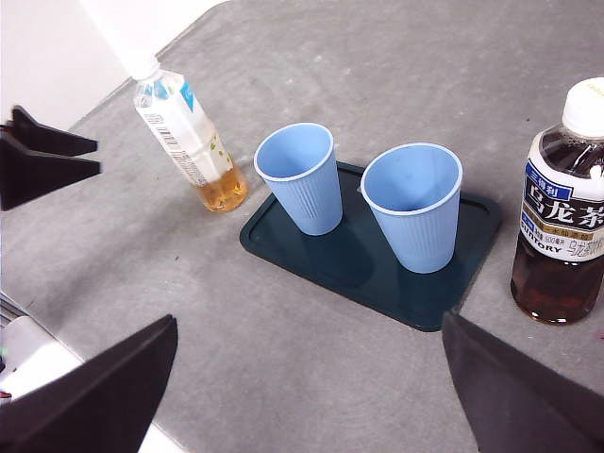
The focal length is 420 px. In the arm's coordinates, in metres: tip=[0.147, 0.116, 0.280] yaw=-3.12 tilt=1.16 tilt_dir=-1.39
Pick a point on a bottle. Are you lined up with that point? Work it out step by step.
Bottle: pixel (559, 261)
Going straight down, the gripper lands: below the picture
Error right in the picture: about 0.122 m
Error up in the picture: about 0.120 m
Picture right, in the arm's axes = (cos(yaw), sin(yaw)) = (cos(-3.12), sin(-3.12)) = (-1.000, -0.022)
Picture up, in the arm's axes = (-sin(yaw), cos(yaw)) = (0.022, -1.000)
Move = error right * picture right + error up * picture up = 0.122 * (-1.000, -0.022) + 0.120 * (0.022, -1.000) = (-0.119, -0.123) m
Target = tip + move = (0.147, 0.116) + (-0.119, -0.123) = (0.028, -0.007) m
Distance to move = sqrt((-0.119)^2 + (-0.123)^2) = 0.171 m
Lined up (within 0.02 m)? 0.171 >= 0.02, so no
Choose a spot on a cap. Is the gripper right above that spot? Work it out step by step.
Cap: pixel (583, 108)
Going straight down, the gripper lands: below the picture
Error right in the picture: about 0.131 m
Error up in the picture: about 0.135 m
Picture right, in the arm's axes = (cos(yaw), sin(yaw)) = (cos(-3.12), sin(-3.12)) = (-1.000, -0.022)
Picture up, in the arm's axes = (-sin(yaw), cos(yaw)) = (0.022, -1.000)
Move = error right * picture right + error up * picture up = 0.131 * (-1.000, -0.022) + 0.135 * (0.022, -1.000) = (-0.128, -0.138) m
Target = tip + move = (0.147, 0.116) + (-0.128, -0.138) = (0.019, -0.022) m
Distance to move = sqrt((-0.128)^2 + (-0.138)^2) = 0.188 m
Lined up (within 0.02 m)? 0.188 >= 0.02, so no
